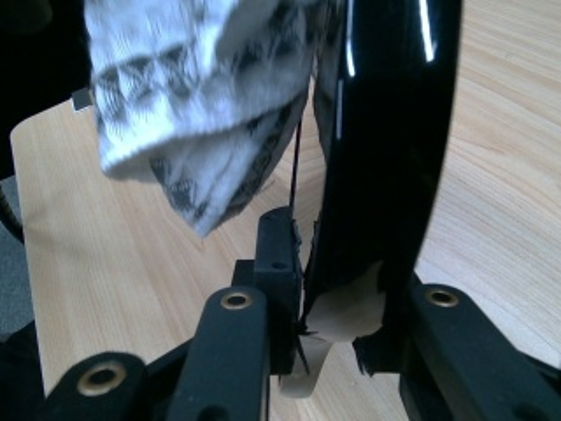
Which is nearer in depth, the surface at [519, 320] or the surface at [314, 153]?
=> surface at [519, 320]
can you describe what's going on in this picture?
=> a black gripper is over a light wood-grain table, with a glossy black curved piece rising through the middle of the view. a white fabric with a dark grey pattern hangs near the top left. there's some dark background and a bit of grey floor past the table's edge on the left.
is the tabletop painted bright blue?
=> no, it's a light wood-grain surface.
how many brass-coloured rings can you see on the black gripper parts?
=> there are three brass-coloured rings.
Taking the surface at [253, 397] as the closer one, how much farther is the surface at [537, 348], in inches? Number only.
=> 6
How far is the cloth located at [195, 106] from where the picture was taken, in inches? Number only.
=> 4
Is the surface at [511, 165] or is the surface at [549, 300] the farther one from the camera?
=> surface at [511, 165]
